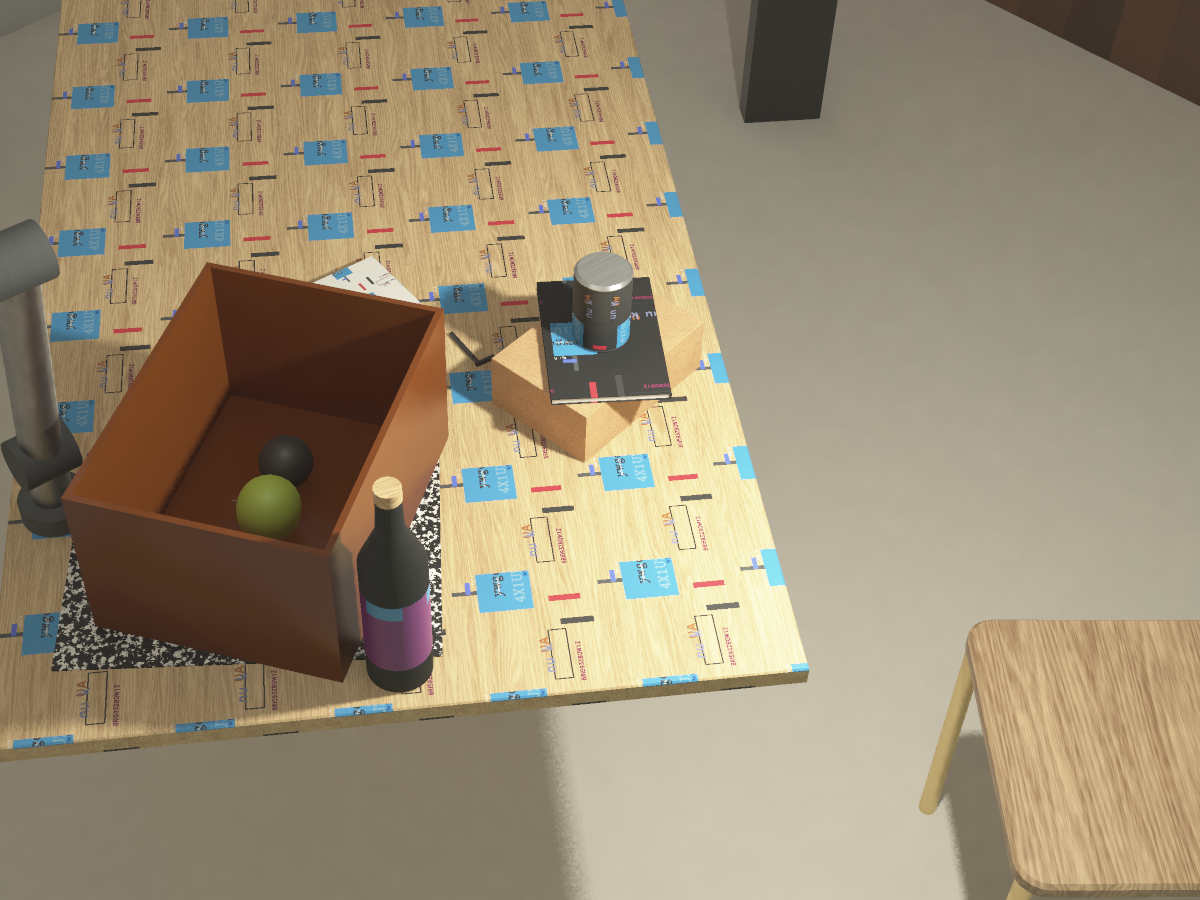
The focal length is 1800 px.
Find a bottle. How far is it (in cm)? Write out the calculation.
Position in the image: (395, 596)
Edge pixels: (359, 586), (429, 582)
Apparent span = √((429 − 359)² + (586 − 582)²) = 70 px
True span ≈ 7.4 cm
Distance = focal length × true span ÷ apparent span = 1800 × 7.4 ÷ 70 = 190.3 cm
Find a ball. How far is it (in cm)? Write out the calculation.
Position in the image: (286, 459)
Edge pixels: (261, 449), (312, 468)
Apparent span = √((312 − 261)² + (468 − 449)²) = 54 px
True span ≈ 6.6 cm
Distance = focal length × true span ÷ apparent span = 1800 × 6.6 ÷ 54 = 220.0 cm
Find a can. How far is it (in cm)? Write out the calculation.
Position in the image: (602, 301)
Edge pixels: (598, 351), (605, 252)
Apparent span = √((605 − 598)² + (351 − 252)²) = 99 px
True span ≈ 12.6 cm
Distance = focal length × true span ÷ apparent span = 1800 × 12.6 ÷ 99 = 229.1 cm
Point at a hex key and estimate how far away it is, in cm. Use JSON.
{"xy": [469, 352], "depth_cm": 240.3}
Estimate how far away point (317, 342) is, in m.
2.224
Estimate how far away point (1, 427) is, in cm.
343.0
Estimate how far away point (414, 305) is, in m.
2.143
